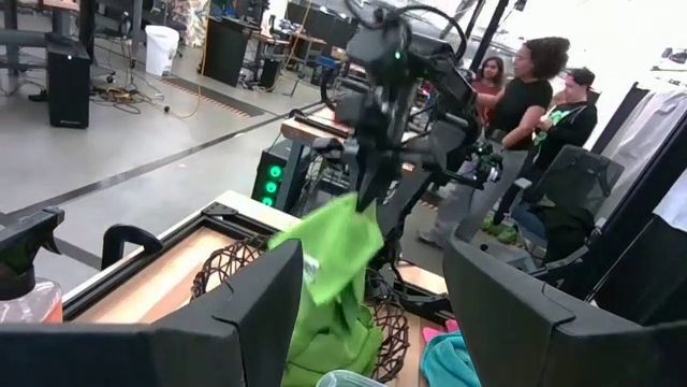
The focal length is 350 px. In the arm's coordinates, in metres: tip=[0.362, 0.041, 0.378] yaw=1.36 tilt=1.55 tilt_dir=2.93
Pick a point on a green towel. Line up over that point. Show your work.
Green towel: pixel (337, 338)
Going straight down, the gripper lands: below the picture
Error right in the picture ≈ 0.060 m
Error up in the picture ≈ 0.253 m
Picture right, in the arm's axes = (cos(yaw), sin(yaw)) = (cos(1.36), sin(1.36)) = (0.209, 0.978)
Picture up, in the arm's axes = (-sin(yaw), cos(yaw)) = (-0.978, 0.209)
Move = error right × picture right + error up × picture up = 0.060 × (0.209, 0.978) + 0.253 × (-0.978, 0.209) = (-0.235, 0.112) m
Goal = tip + move = (0.362, 0.041) + (-0.235, 0.112) = (0.127, 0.153) m
Distance to move = √((-0.235)² + 0.112²) = 0.260 m
Lined up to begin with (within 0.02 m)? 0.260 ≥ 0.02, so no
